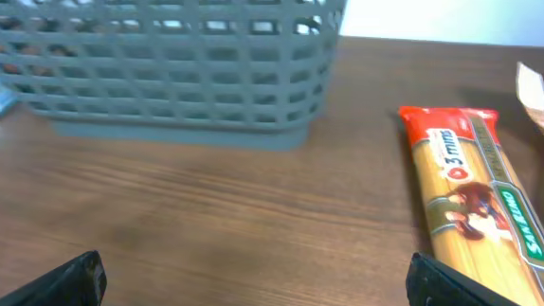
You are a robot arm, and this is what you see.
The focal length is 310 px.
camera-to-point at column 42, row 115 distance ... 33.2 centimetres
camera-to-point at column 408, row 47 distance ... 54.0 centimetres
camera-to-point at column 401, row 198 distance ... 29.9 centimetres
camera-to-point at column 24, row 3 distance ... 23.4 centimetres
camera-to-point at column 526, row 284 distance ... 20.6 centimetres
camera-to-point at column 279, row 224 distance ... 27.7 centimetres
camera depth of the point at column 128, row 252 ... 25.5 centimetres
est. distance the point at column 526, row 284 to the point at column 401, row 198 ... 11.0 centimetres
